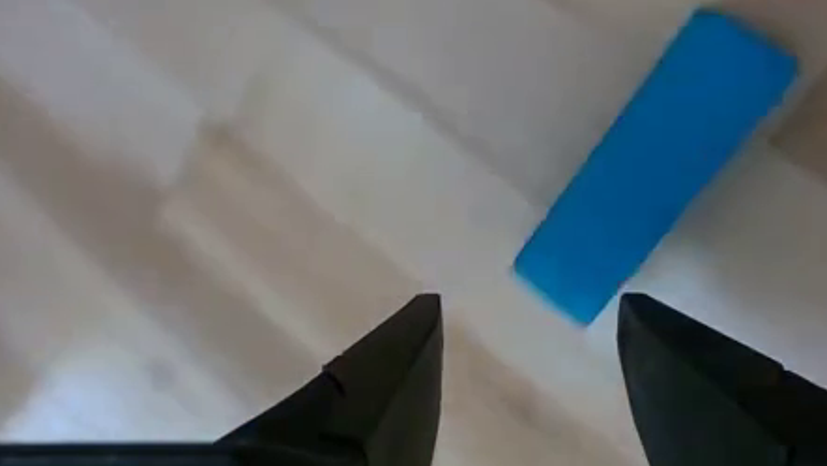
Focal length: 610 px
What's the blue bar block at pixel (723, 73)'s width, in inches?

0.9 in

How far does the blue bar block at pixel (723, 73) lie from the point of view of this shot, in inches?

5.0 in

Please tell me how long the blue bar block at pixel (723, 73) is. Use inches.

2.9 in

